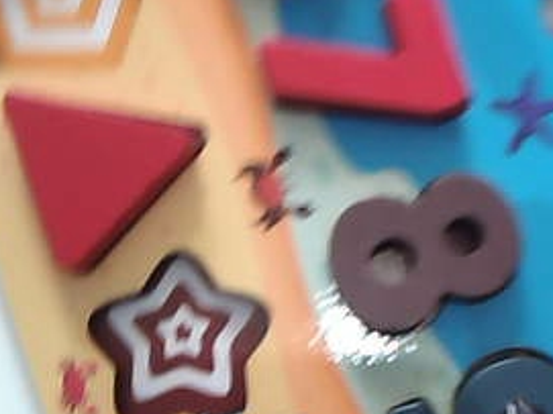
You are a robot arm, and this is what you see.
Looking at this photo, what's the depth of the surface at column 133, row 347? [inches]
I'd estimate 7.7 in.

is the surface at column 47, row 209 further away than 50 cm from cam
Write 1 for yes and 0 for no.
0

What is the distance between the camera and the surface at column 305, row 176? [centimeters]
I'd estimate 19.9 cm.

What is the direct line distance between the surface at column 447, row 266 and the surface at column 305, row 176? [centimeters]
About 3.6 cm apart.

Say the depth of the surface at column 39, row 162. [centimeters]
That's 19.8 cm.

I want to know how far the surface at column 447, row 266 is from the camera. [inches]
7.4 in, roughly.

